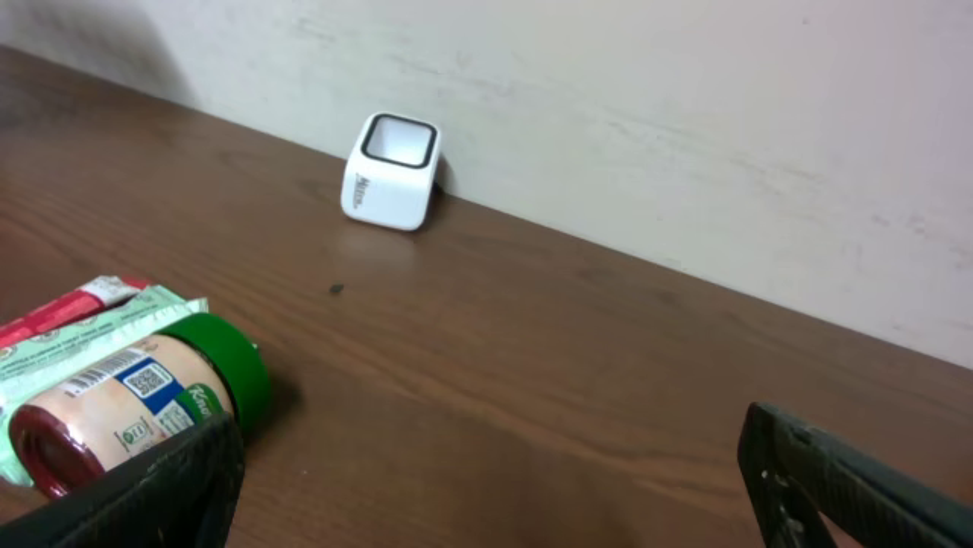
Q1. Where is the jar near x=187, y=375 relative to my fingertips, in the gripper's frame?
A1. left 5.3 inches; down 2.5 inches; forward 4.3 inches

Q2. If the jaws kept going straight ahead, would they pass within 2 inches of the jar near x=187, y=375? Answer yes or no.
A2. no

